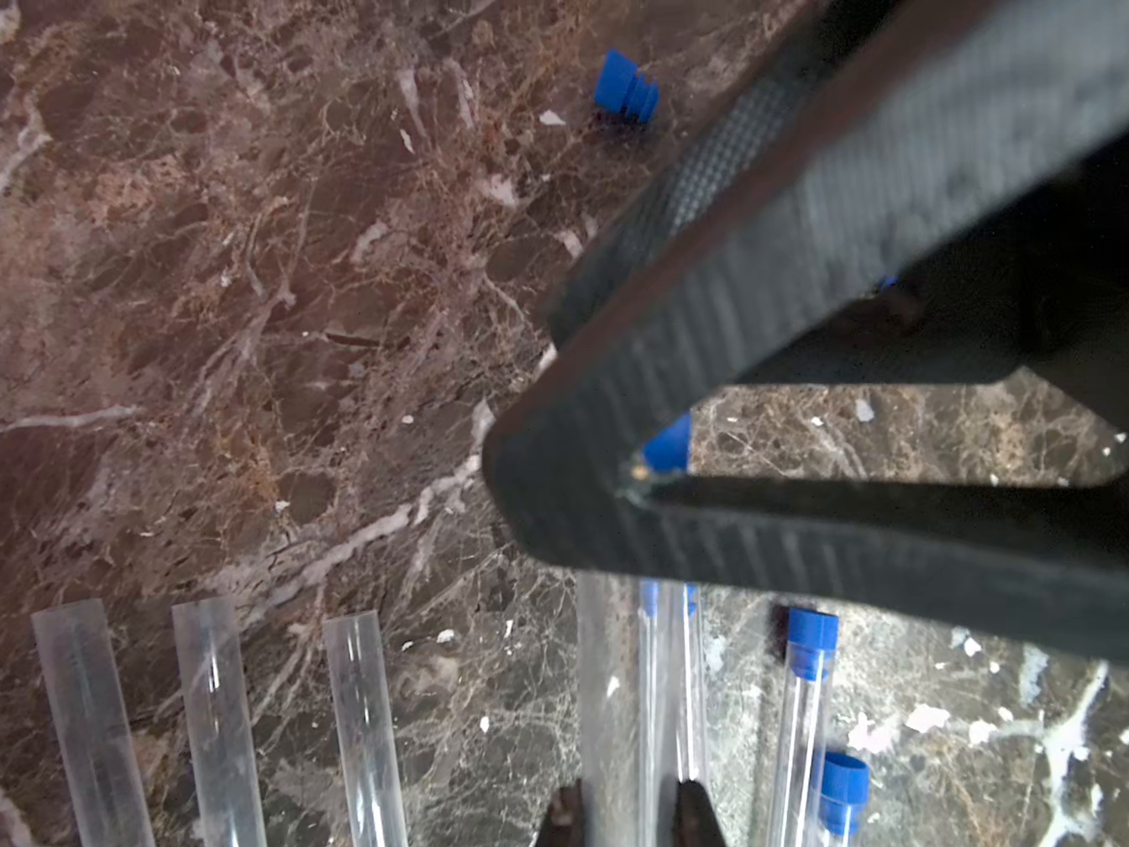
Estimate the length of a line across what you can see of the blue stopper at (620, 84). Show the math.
True span ≈ 2.1 cm
Edges: (599, 76), (658, 98)
Span in pixels = √((658 - 599)² + (98 - 76)²) = 63 px
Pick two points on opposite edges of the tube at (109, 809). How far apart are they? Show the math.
True span ≈ 2.0 cm
Edges: (75, 817), (144, 802)
Span in pixels = √((144 - 75)² + (817 - 802)²) = 71 px
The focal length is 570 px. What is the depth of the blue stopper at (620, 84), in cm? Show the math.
Distance = focal length × true span / span in pixels = 570 × 2.1 / 63 = 19.0 cm
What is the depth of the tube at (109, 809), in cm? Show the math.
Distance = focal length × true span / span in pixels = 570 × 2.0 / 71 = 16.1 cm
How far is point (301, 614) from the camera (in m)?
0.177
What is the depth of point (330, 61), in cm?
18.9
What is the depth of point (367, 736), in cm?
17.6
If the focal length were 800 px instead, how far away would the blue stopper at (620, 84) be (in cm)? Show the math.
Distance = focal length × true span / span in pixels = 800 × 2.1 / 63 = 26.7 cm
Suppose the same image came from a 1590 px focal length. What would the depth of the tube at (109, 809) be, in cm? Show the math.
Distance = focal length × true span / span in pixels = 1590 × 2.0 / 71 = 44.8 cm
